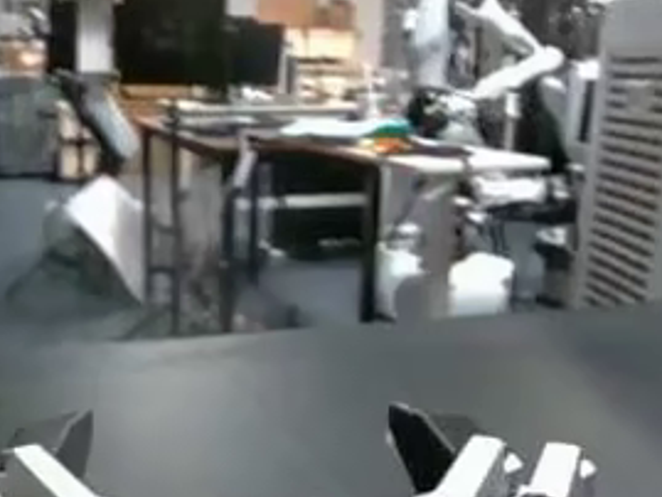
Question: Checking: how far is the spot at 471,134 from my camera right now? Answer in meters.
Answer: 2.824 meters

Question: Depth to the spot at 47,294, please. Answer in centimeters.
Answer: 333.2 centimeters

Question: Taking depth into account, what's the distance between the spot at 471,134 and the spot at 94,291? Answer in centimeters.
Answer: 169.4 centimeters

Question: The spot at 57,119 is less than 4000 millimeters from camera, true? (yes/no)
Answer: no

